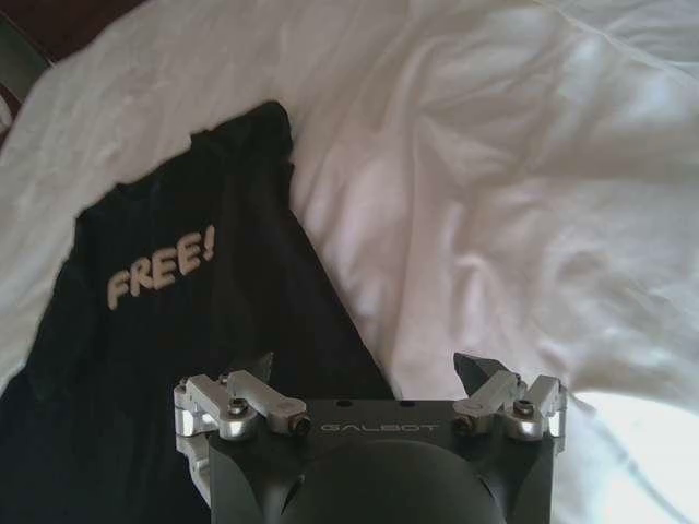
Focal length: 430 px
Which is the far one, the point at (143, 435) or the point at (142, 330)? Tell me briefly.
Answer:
The point at (142, 330), I'd say.
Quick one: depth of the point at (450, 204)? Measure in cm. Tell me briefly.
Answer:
The point at (450, 204) sits about 36.0 cm away.
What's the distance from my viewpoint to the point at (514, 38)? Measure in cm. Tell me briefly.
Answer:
It's about 43.1 cm away.
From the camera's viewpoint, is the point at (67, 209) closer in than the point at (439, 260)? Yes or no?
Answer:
no
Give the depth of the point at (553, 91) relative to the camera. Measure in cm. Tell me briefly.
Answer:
That's 37.2 cm.
